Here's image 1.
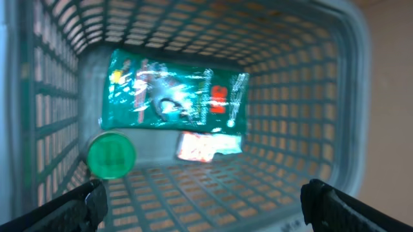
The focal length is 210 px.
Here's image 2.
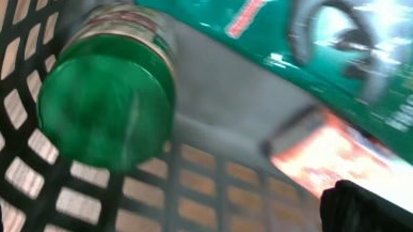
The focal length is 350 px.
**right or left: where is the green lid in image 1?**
Left.

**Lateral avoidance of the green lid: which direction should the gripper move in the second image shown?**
Right.

